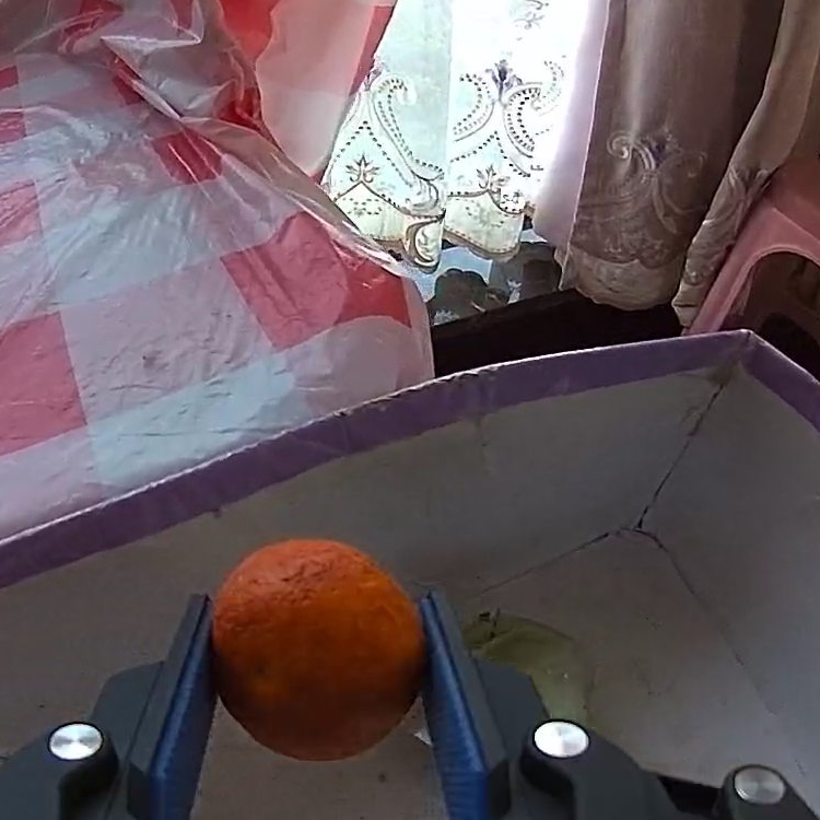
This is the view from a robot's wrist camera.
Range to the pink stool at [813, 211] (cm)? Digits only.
71.6
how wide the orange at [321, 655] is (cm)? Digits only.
3.4
